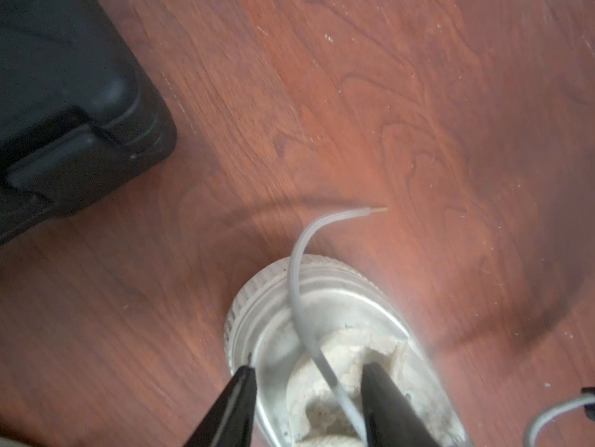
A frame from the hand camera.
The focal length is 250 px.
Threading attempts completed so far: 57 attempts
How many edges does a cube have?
12 edges
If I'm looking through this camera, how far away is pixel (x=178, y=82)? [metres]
0.152 metres or so.
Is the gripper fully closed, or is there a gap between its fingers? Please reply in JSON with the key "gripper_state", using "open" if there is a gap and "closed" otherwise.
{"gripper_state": "open"}
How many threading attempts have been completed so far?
57 attempts
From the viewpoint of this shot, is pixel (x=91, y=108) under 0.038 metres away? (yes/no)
No.
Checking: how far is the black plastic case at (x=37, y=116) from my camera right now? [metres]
The camera is 0.083 metres from the black plastic case at (x=37, y=116).
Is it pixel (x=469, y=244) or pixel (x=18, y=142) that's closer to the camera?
I'd say pixel (x=18, y=142).
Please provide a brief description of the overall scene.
A pale, cord-like strand with a narrow tip extends from between two dark gripper fingers, above a clear container with a ridged edge lying on a reddish-brown wood-grain surface. A black case with rounded corners occupies the upper left, and part of another pale strand is visible at the lower right.
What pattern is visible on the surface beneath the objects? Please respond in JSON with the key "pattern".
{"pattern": "wood grain"}
